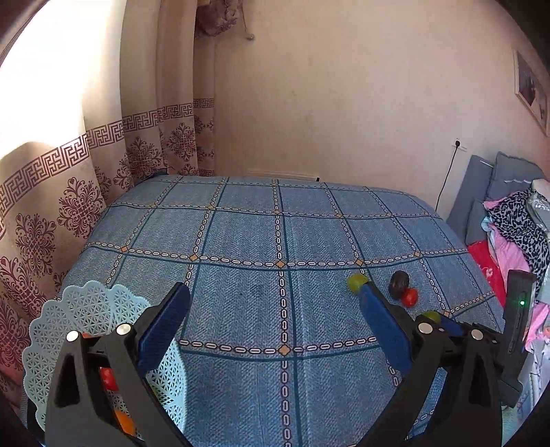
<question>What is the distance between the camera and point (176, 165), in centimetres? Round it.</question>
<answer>roughly 72 cm</answer>
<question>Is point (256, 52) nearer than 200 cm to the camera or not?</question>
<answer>yep</answer>
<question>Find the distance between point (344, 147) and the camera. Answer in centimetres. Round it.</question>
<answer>roughly 105 cm</answer>
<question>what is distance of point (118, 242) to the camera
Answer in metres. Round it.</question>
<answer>roughly 0.29 m</answer>
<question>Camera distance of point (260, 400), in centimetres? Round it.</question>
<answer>roughly 16 cm</answer>
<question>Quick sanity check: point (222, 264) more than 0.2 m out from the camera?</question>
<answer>yep</answer>
